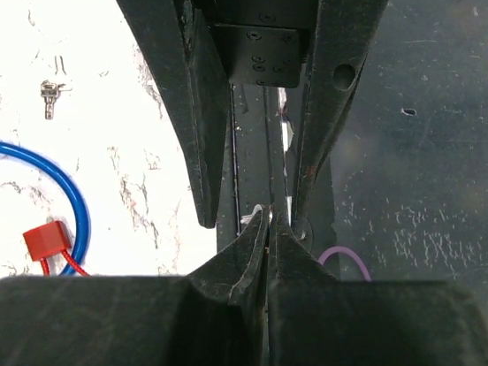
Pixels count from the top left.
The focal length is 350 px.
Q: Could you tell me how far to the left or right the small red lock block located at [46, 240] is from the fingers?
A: left 9 in
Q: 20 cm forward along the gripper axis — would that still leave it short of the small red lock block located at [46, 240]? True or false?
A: false
